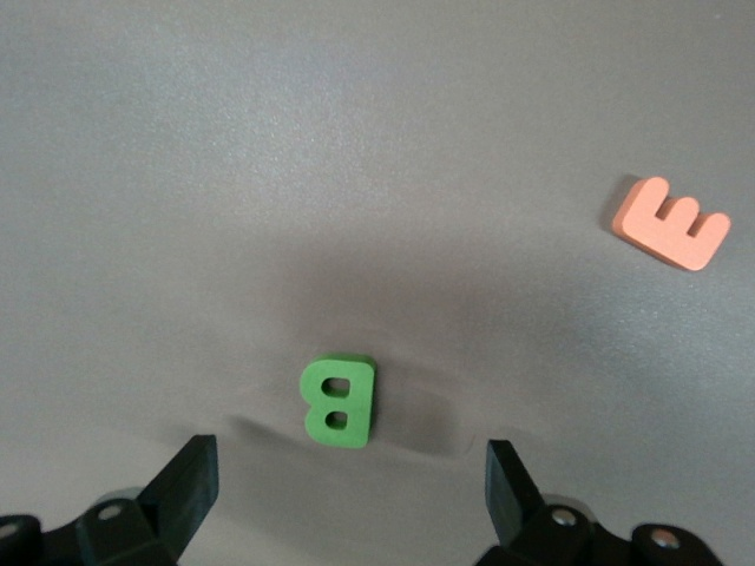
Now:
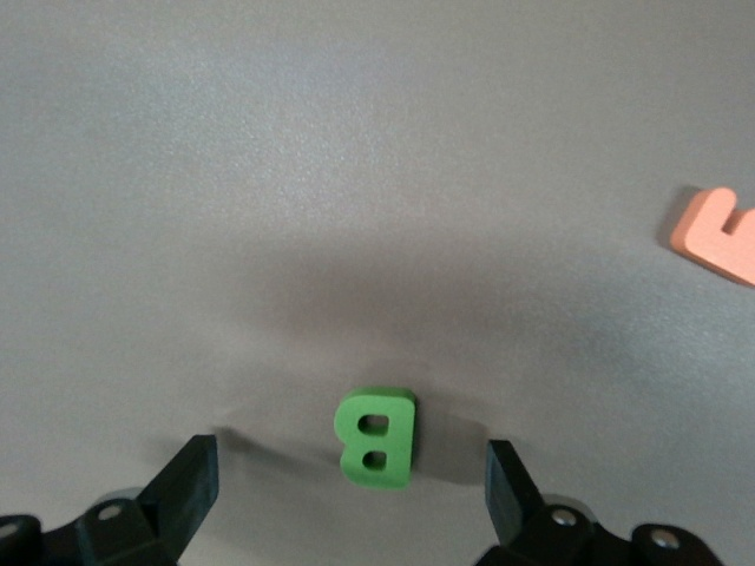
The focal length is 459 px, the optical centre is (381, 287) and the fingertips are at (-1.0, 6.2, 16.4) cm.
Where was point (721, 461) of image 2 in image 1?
[653, 428]
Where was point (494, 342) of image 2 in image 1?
[451, 315]
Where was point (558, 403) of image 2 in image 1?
[508, 373]
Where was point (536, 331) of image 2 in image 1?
[488, 306]
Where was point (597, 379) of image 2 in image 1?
[543, 350]
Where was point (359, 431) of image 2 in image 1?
[323, 393]
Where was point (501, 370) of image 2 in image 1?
[456, 341]
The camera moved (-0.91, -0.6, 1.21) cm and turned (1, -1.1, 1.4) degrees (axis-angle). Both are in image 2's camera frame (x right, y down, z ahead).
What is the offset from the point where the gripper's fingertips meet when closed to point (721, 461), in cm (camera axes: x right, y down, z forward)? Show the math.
Same point in image 1: (653, 428)
Lens distortion: small
Corrected for the turn = (653, 428) rotated by (-1, 1.1, -1.4) degrees = (670, 432)
Disparity in x = 670 − 721 = -51 px
Pixels from centre = 670 − 381 = 289 px
Depth = (focal length × move right − pixels from centre × move ahead) ÷ disparity = (459 × (-0.91) − 289 × 1.21) ÷ (-51) = (-417.69 − 349.69) ÷ (-51) = -767.38 ÷ (-51) = 15.0 cm
Right of the camera = (x − centre x) × depth ÷ focal length = (721 − 381) × 15.0 ÷ 459 = 11.1 cm
Down from the camera = (y − centre y) × depth ÷ focal length = (461 − 287) × 15.0 ÷ 459 = 5.7 cm
Offset = (right, down, depth) − fingertips = (11.1, 5.7, 15.0) − (-1.0, 6.2, 16.4) = (12.1, -0.5, -1.4) cm
Between the fingers? no
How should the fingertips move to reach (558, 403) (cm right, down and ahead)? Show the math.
Same point in image 1: (508, 373)
Lens distortion: small
Corrected for the turn = (508, 373) rotated by (-1, 1.1, -1.4) degrees = (520, 379)
Disparity in x = 520 − 558 = -38 px
Pixels from centre = 520 − 381 = 139 px
Depth = (focal length × move right − pixels from centre × move ahead) ÷ disparity = (459 × (-0.91) − 139 × 1.21) ÷ (-38) = (-417.69 − 168.19) ÷ (-38) = -585.88 ÷ (-38) = 15.4 cm
Right of the camera = (x − centre x) × depth ÷ focal length = (558 − 381) × 15.4 ÷ 459 = 5.9 cm
Down from the camera = (y − centre y) × depth ÷ focal length = (403 − 287) × 15.4 ÷ 459 = 3.9 cm
Offset = (right, down, depth) − fingertips = (5.9, 3.9, 15.4) − (-1.0, 6.2, 16.4) = (6.9, -2.3, -1.0) cm
Between the fingers? no
